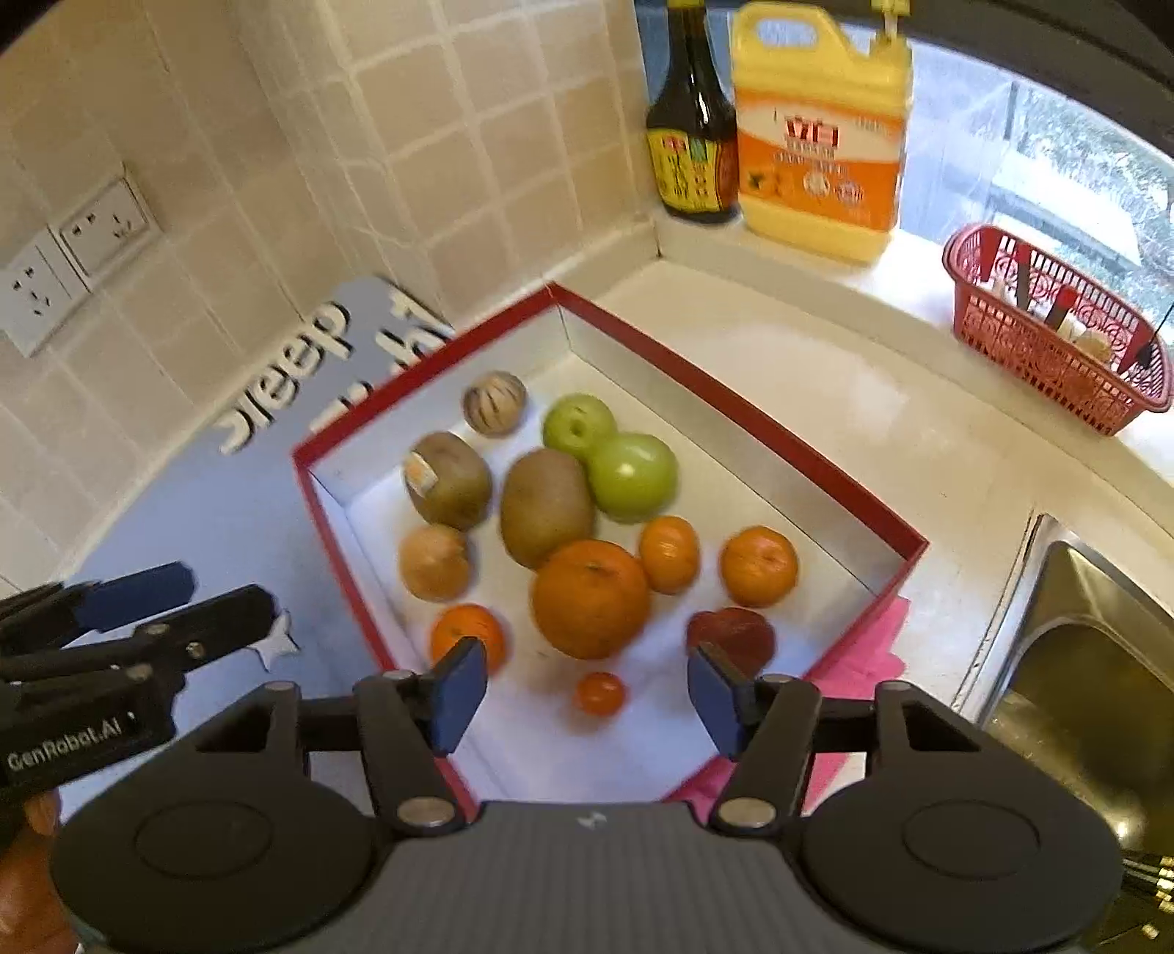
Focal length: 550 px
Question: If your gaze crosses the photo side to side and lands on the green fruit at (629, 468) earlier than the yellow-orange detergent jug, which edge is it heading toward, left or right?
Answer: right

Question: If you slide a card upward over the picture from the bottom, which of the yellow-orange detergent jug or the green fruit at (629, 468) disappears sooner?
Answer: the green fruit

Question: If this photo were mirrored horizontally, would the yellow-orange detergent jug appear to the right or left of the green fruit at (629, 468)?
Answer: left

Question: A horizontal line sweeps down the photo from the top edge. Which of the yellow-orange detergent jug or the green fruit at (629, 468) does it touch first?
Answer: the yellow-orange detergent jug

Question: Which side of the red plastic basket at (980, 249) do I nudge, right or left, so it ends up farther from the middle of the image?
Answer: left

